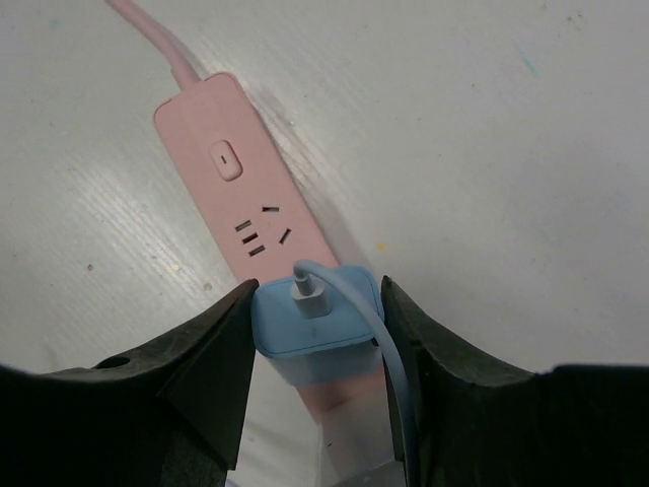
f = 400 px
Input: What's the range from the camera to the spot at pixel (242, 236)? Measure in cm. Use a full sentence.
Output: Seen from the camera, the spot at pixel (242, 236) lies at a depth of 17.7cm.
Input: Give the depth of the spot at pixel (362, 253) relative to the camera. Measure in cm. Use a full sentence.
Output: Seen from the camera, the spot at pixel (362, 253) lies at a depth of 20.4cm.
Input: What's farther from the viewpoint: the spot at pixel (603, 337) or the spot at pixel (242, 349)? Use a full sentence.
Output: Checking the spot at pixel (603, 337) against the spot at pixel (242, 349), the farther from the camera turns out to be the spot at pixel (603, 337).
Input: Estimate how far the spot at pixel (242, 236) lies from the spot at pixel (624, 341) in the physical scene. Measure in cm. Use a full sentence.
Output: The distance from the spot at pixel (624, 341) to the spot at pixel (242, 236) is 19.7cm.
